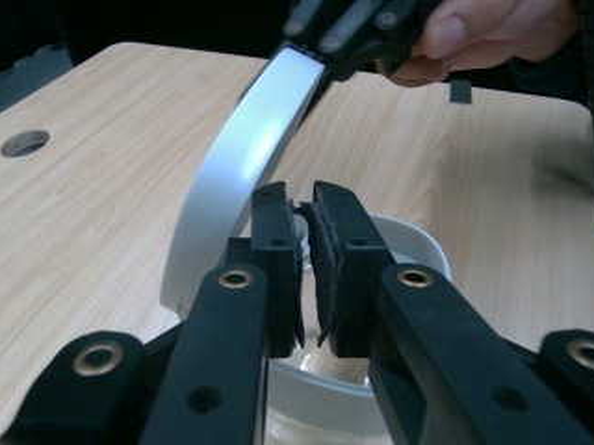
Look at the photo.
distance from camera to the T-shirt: T-shirt not visible.
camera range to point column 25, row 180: 35.5 cm.
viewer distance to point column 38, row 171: 36.3 cm.
